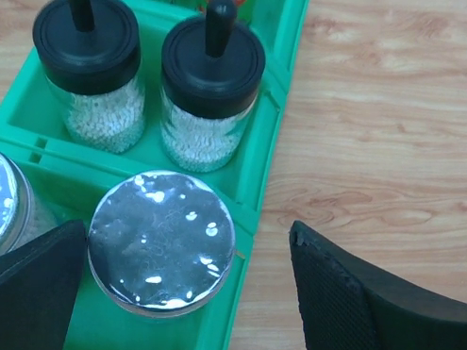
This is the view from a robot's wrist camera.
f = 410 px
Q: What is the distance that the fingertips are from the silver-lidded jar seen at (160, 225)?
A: 0.4 inches.
